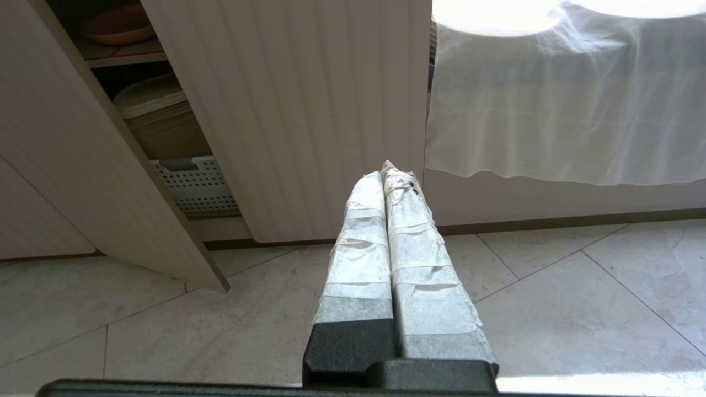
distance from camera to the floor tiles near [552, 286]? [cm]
77
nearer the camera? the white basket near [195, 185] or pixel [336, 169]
pixel [336, 169]
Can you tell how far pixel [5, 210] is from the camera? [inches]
31
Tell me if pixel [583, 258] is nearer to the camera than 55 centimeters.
Nope.
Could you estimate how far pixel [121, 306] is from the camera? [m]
0.85
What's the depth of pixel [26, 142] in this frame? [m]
0.65
